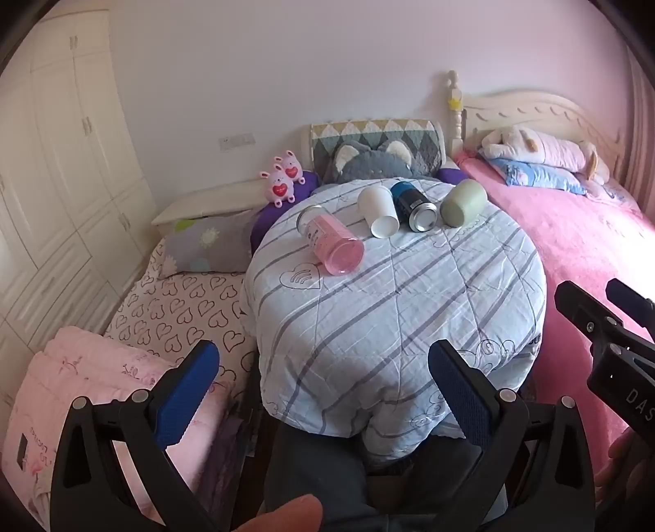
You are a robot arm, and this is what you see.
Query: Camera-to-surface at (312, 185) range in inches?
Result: ~44.6 in
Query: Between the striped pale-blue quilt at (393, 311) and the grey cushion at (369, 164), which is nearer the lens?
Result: the striped pale-blue quilt
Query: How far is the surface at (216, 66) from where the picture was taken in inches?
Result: ~41.4 in
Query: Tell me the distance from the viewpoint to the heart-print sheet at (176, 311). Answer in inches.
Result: ~38.9 in
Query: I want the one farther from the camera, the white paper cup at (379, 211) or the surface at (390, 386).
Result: the white paper cup at (379, 211)
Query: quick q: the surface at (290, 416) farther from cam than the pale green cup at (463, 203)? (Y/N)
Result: N
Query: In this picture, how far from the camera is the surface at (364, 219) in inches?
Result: ~19.8 in
